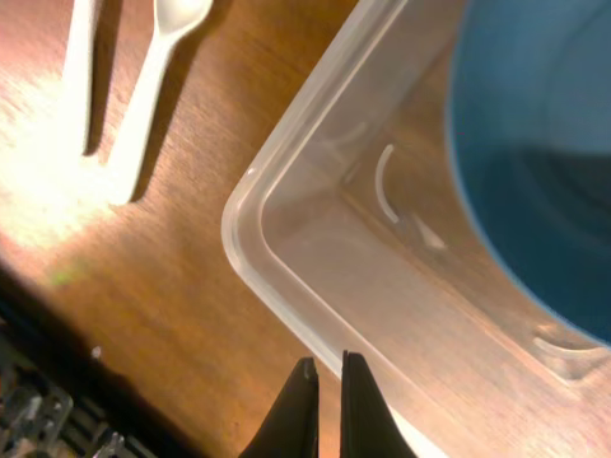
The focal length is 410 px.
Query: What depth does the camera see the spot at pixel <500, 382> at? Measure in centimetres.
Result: 21.2 cm
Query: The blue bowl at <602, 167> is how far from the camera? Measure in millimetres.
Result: 169 mm
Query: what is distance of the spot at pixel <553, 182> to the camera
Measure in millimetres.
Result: 173 mm
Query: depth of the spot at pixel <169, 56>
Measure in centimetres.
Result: 22.9 cm
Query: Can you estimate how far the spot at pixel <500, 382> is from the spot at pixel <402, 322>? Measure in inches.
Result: 2.3 in
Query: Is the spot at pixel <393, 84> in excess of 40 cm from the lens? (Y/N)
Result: N
